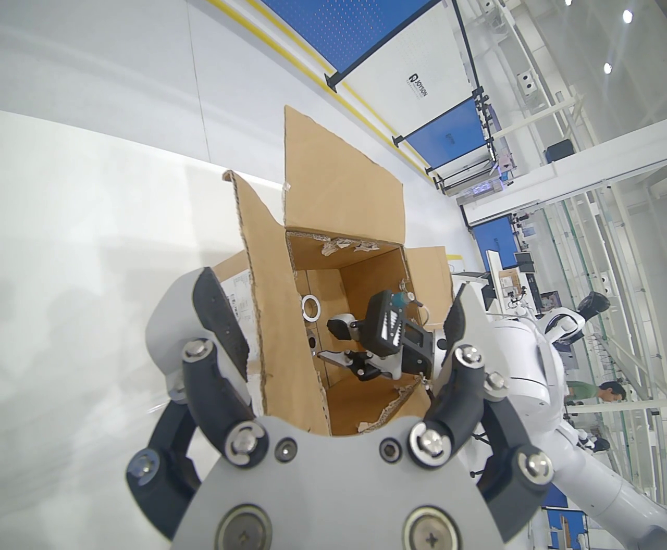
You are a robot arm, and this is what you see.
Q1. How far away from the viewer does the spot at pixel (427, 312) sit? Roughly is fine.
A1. Approximately 48 cm.

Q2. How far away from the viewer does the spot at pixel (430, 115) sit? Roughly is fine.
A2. Approximately 276 cm.

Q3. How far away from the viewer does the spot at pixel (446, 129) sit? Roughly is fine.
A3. Approximately 300 cm.

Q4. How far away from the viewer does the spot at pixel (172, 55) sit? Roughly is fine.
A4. Approximately 103 cm.

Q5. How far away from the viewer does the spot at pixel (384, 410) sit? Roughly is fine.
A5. Approximately 32 cm.

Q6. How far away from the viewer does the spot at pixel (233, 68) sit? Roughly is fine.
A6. Approximately 130 cm.

